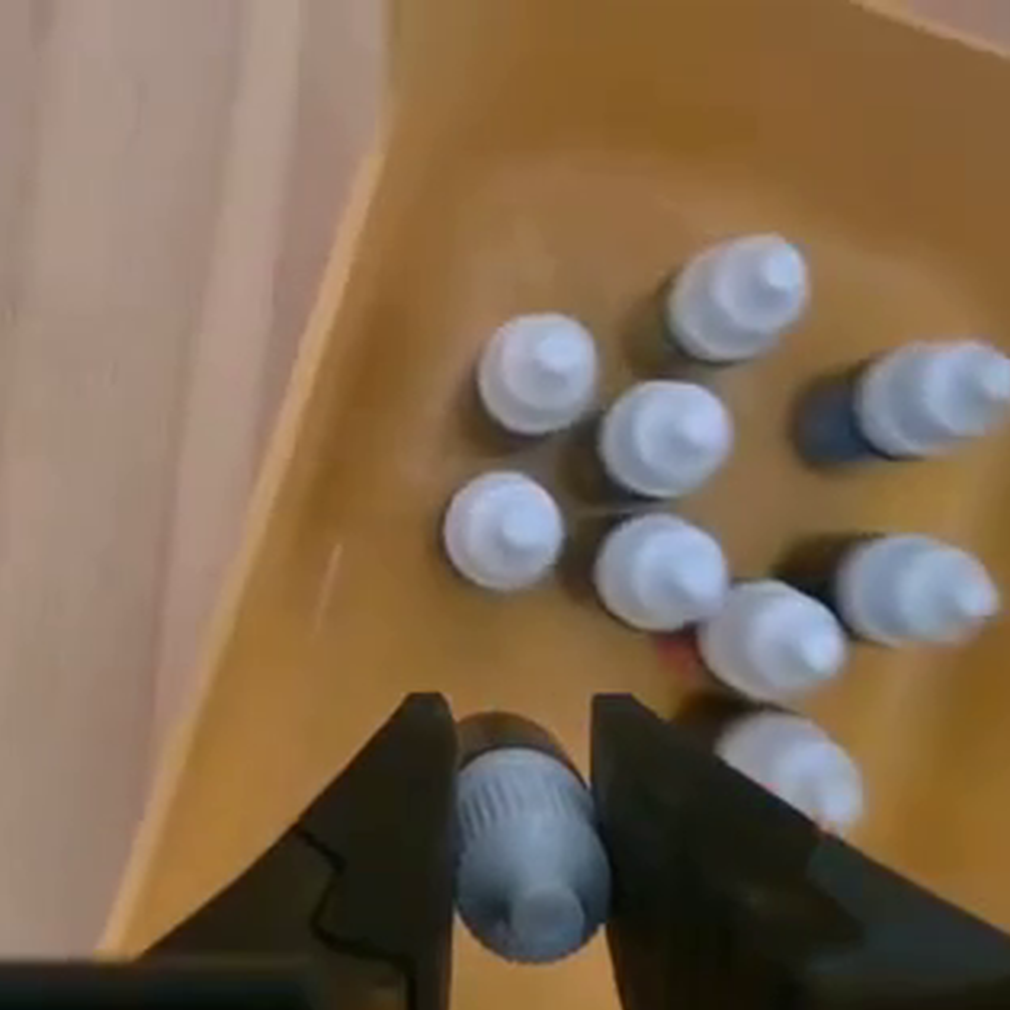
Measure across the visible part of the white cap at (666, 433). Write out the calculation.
True size ≈ 1.7 cm
Edges: (666, 383), (666, 495)
Size in the image = 495 - 383 = 112 px
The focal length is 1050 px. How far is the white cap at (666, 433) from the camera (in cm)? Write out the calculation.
Distance = focal length * true size / size in the image = 1050 * 1.7 / 112 = 15.9 cm
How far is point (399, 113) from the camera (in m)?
0.138
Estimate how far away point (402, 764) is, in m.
0.085
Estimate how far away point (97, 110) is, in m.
0.183
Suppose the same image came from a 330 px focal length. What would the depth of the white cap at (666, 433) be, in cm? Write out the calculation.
Distance = focal length * true size / size in the image = 330 * 1.7 / 112 = 5.0 cm
